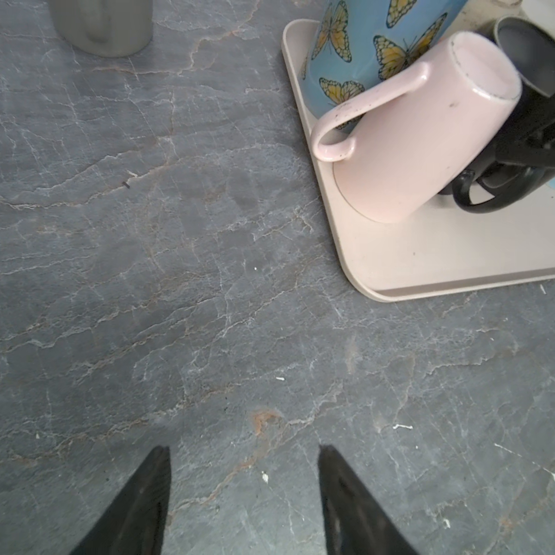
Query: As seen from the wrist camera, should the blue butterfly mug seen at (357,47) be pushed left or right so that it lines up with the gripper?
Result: left
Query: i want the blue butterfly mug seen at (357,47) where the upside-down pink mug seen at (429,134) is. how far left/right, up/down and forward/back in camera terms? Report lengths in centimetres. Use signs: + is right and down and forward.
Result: [+3.4, +7.1, -2.9]
